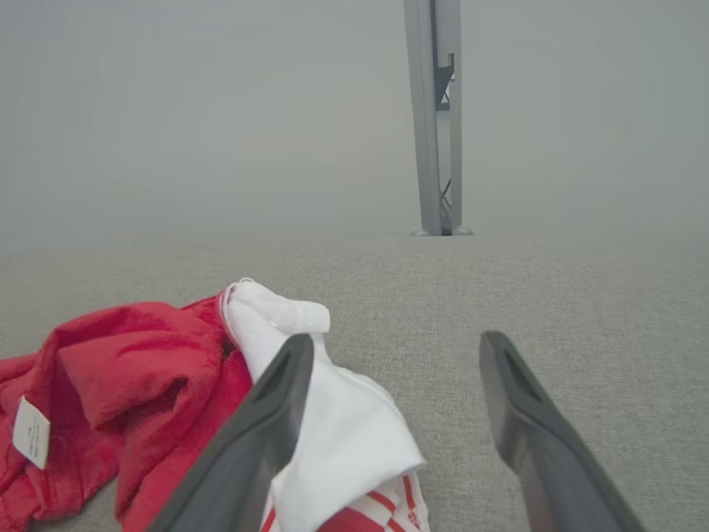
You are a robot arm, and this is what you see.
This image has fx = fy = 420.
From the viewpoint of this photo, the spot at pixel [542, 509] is 6 cm away.
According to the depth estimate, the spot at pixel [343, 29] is 62 cm from the camera.
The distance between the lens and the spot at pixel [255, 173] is 75 cm.
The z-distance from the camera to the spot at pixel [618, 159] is 61 cm.
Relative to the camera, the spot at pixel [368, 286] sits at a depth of 35 cm.
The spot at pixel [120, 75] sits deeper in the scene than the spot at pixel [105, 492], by 50 cm.
